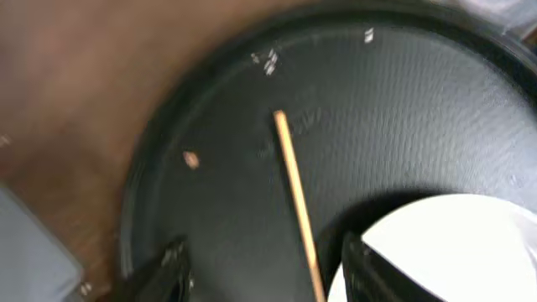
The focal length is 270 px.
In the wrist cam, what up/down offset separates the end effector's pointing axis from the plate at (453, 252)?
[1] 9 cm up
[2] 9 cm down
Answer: [2]
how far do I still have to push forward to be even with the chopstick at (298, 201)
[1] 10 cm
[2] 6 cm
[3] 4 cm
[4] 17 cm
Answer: [1]
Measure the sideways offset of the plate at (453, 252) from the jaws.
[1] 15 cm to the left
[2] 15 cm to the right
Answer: [2]
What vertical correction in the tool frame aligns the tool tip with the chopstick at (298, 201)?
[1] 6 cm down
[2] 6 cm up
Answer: [1]
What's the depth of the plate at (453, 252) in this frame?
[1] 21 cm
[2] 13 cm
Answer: [1]
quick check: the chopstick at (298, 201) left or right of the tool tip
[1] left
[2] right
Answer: [2]
